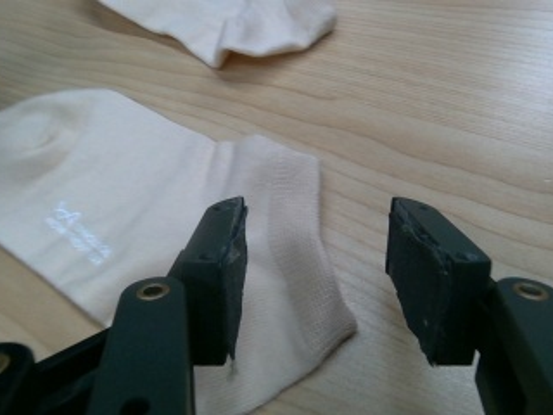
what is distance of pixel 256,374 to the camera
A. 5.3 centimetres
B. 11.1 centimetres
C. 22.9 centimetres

B.

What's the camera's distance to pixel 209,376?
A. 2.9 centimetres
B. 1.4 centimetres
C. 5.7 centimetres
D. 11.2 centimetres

D.

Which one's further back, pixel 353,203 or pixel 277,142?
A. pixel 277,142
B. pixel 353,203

A.

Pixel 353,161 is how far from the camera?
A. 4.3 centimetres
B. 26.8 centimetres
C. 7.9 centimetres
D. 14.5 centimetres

D.

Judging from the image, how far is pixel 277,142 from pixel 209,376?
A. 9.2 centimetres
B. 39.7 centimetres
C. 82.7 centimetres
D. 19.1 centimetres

A.

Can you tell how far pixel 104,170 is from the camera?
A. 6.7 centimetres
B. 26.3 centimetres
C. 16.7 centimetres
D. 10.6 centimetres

C.

